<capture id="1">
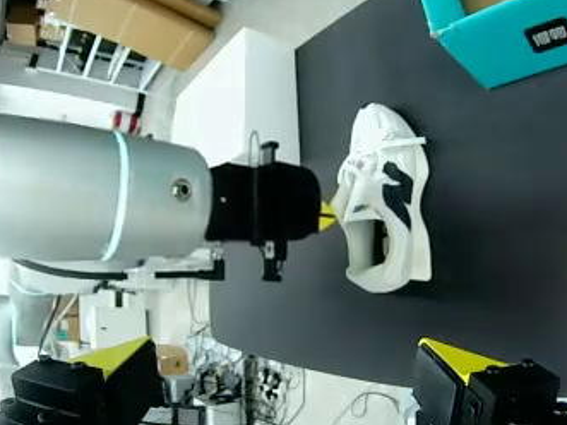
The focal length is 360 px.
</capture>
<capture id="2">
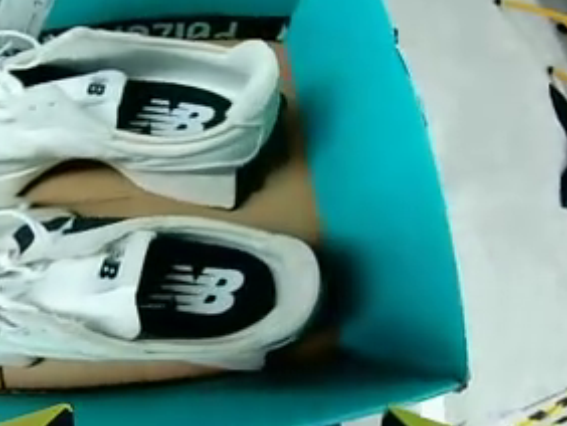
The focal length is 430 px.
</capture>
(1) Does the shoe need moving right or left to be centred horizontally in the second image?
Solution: Right.
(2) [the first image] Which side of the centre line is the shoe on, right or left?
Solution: Right.
